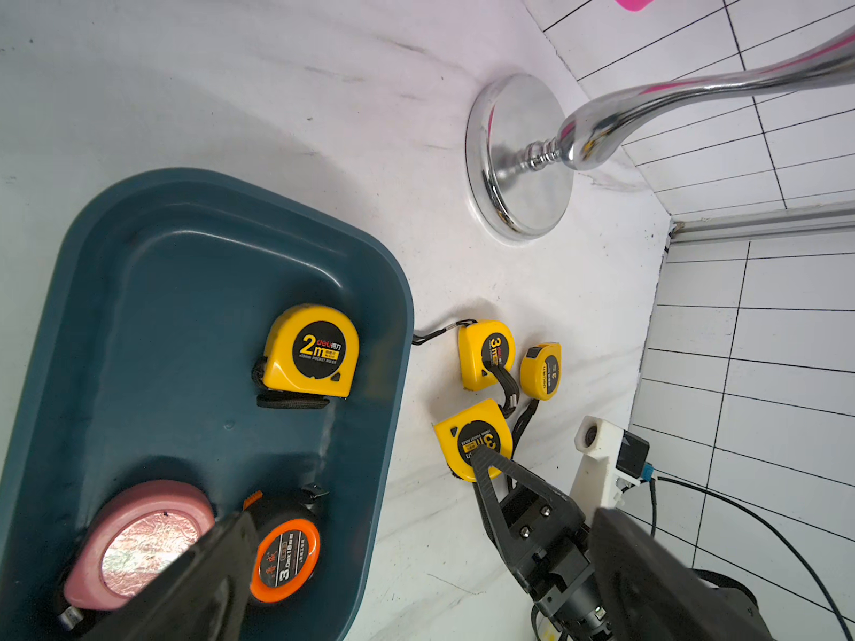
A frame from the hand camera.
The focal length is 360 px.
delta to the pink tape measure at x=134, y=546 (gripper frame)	Left: 14.0 cm, then down: 9.0 cm, then forward: 5.2 cm.
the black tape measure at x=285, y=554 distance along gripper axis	7.0 cm.
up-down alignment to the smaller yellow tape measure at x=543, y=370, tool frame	Down: 12.8 cm.
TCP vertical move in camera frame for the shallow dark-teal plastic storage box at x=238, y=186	Up.
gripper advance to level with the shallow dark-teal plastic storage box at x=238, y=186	10.9 cm.
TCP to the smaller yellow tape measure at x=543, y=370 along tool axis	25.7 cm.
